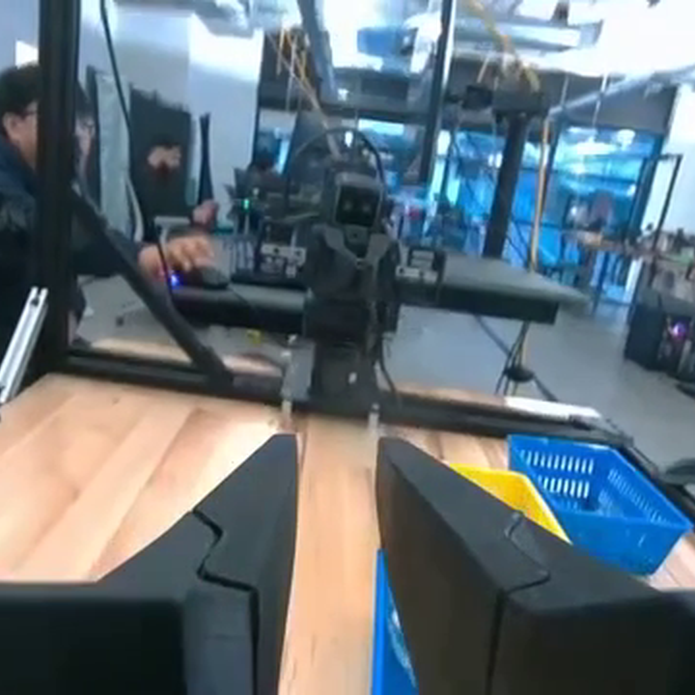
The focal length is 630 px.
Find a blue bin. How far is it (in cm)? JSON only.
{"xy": [632, 539], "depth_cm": 49.7}
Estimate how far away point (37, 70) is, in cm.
70.0
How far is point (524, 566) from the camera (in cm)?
6.3
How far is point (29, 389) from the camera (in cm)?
74.0
